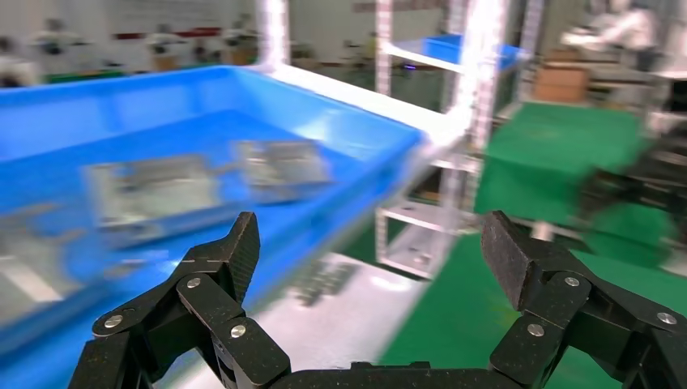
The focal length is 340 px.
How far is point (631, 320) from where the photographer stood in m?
0.093

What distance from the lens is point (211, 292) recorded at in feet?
0.329

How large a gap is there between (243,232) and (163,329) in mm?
45

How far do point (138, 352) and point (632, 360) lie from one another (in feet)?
0.426

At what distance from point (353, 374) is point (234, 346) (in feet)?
0.096

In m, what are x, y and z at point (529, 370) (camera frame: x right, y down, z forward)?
(0.040, 0.037, 0.074)

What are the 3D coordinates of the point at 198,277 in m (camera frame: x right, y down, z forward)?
(-0.043, 0.025, 0.107)

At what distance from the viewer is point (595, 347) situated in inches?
3.97

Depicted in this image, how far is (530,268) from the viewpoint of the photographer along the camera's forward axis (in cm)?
11.8

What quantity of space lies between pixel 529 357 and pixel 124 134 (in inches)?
19.20

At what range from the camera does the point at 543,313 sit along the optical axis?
0.294 ft

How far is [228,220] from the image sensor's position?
31.7cm

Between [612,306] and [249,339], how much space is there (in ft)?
0.323

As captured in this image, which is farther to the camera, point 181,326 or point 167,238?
point 167,238

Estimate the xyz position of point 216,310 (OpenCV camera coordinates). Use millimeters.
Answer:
(-33, 31, 94)

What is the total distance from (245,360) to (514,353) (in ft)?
0.195

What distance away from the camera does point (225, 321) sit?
3.53 inches

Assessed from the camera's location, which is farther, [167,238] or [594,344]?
[167,238]

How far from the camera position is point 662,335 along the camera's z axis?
86mm

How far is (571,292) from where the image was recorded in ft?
0.320
